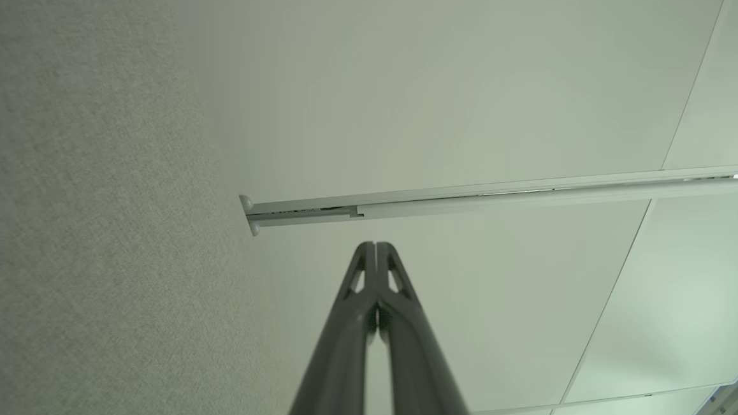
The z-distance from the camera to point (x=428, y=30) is 0.618 metres.
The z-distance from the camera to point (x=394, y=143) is 0.718 metres.
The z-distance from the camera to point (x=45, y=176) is 0.153 metres.
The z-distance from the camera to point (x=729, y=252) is 0.804 metres.
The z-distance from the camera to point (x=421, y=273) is 0.879 metres.
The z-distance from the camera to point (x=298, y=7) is 0.603 metres.
